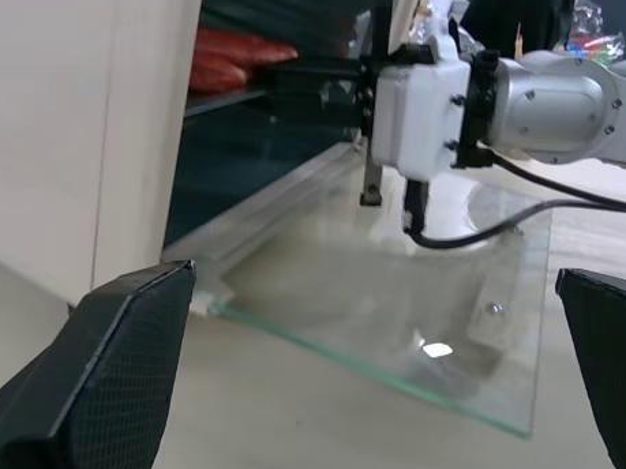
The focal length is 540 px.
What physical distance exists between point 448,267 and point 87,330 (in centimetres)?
29.4

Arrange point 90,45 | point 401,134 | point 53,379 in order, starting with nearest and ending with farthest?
point 53,379 → point 90,45 → point 401,134

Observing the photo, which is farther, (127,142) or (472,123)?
(472,123)

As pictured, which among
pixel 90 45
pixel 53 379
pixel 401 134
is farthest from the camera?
pixel 401 134

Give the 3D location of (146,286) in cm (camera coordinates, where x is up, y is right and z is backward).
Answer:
(-0.8, -2.5, -8.1)

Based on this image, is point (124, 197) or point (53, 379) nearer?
point (53, 379)

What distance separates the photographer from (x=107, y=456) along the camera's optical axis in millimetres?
66

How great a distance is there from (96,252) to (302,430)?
0.351 feet

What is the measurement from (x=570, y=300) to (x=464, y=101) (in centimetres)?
19.7

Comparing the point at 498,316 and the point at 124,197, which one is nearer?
the point at 124,197

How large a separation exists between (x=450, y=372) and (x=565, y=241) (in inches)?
7.56

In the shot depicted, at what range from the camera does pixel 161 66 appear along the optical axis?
172 mm

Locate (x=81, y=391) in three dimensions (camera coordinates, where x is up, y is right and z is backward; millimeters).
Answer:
(-18, -26, -61)

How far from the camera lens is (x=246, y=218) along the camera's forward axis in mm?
298

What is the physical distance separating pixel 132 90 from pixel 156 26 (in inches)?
0.93

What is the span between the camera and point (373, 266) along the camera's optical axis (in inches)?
12.90

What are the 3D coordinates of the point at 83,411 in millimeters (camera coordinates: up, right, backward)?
(-20, -26, -61)

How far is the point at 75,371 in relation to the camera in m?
0.063

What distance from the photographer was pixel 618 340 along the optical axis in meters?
0.079

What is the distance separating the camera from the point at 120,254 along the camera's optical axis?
0.677ft

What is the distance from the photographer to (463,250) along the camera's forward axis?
14.32 inches

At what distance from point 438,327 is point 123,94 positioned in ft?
0.634

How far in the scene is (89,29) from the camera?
0.177 m
